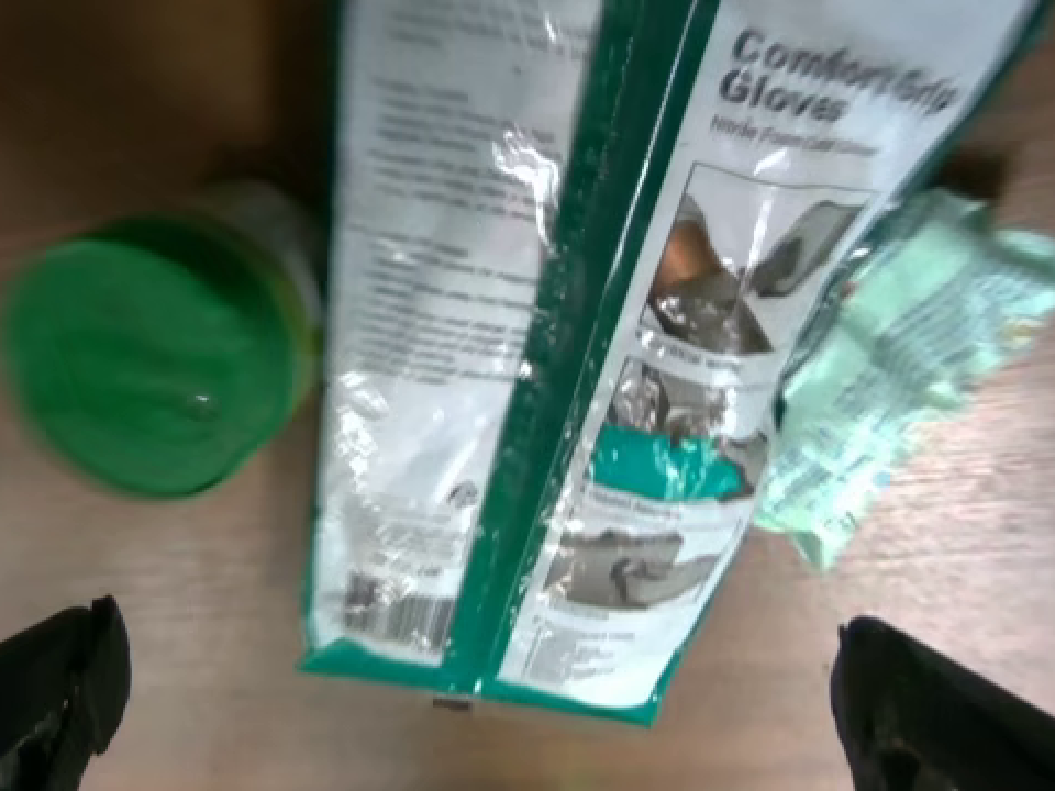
the green-lidded jar - width ... 3 in
lens-to-long green packet @ (568, 317) distance ... 7 in
depth of the green-lidded jar ... 6 in
